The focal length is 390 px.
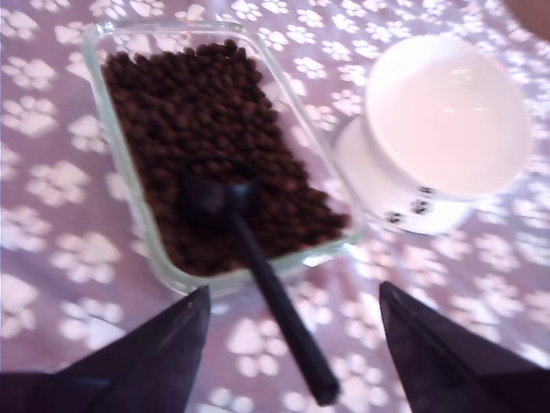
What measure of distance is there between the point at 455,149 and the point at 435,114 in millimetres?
34

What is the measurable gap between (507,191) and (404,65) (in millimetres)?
163

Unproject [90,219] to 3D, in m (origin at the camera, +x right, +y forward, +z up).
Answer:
(-0.114, 0.235, -0.005)

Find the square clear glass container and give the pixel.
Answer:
(138, 216)

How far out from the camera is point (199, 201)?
20.9 centimetres

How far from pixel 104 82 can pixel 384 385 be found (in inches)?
9.67

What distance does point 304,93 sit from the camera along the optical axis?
14.09 inches

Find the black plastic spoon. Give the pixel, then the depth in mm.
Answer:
[271, 286], 152 mm

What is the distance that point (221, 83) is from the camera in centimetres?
26.5

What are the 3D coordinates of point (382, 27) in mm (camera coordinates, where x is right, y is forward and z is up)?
(122, 470, 221)

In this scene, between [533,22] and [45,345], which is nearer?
[45,345]

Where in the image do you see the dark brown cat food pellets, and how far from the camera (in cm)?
[216, 120], 25.2 cm

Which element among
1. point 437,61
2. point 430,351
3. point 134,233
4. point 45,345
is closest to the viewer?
point 430,351

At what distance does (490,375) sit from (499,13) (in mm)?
678

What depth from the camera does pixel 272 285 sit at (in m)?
0.152

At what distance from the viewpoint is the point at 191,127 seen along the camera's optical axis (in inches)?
9.48

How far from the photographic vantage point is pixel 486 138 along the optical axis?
0.999ft

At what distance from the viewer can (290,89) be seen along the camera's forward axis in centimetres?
25.9

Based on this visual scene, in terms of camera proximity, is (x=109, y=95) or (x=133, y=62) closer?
(x=109, y=95)

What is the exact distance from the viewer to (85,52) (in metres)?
0.225
